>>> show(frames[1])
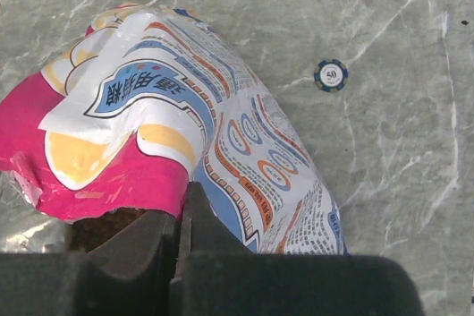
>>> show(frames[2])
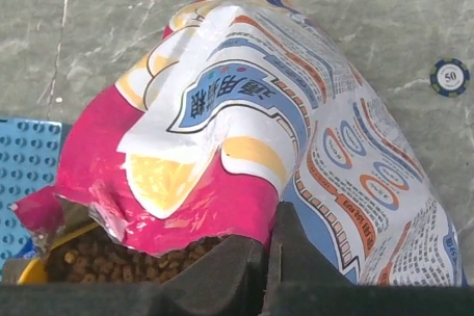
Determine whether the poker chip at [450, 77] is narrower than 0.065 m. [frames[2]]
yes
